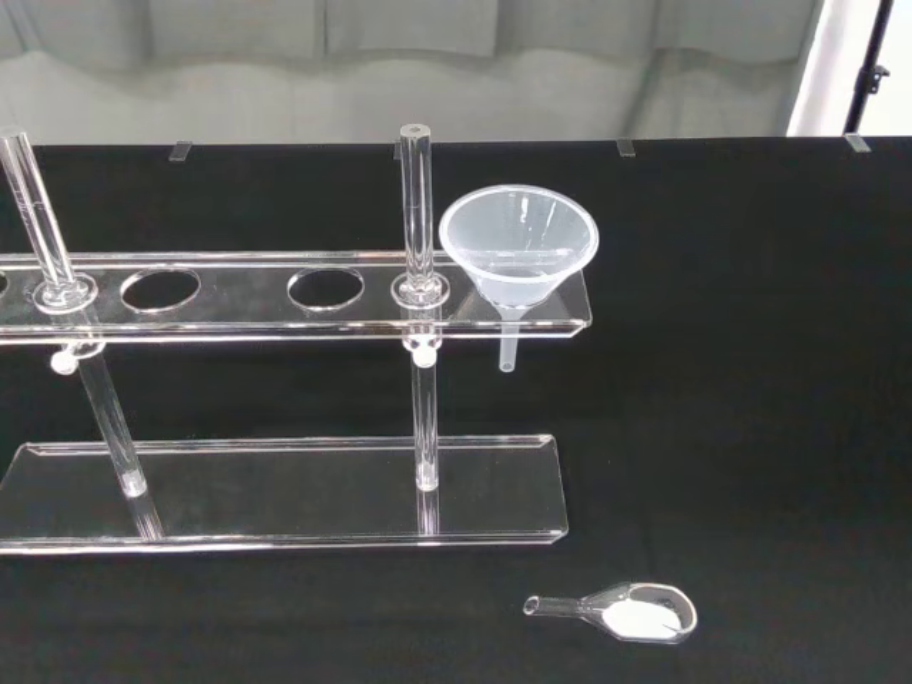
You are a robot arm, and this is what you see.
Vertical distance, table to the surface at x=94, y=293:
187mm.
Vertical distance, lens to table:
490mm.
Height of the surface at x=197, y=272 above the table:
188mm.
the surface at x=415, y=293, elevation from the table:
187mm.
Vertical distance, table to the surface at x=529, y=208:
220mm.
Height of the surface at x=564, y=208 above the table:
222mm.
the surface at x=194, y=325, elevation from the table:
185mm.
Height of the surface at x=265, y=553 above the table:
0mm.
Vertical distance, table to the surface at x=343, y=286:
177mm.
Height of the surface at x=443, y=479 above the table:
0mm.
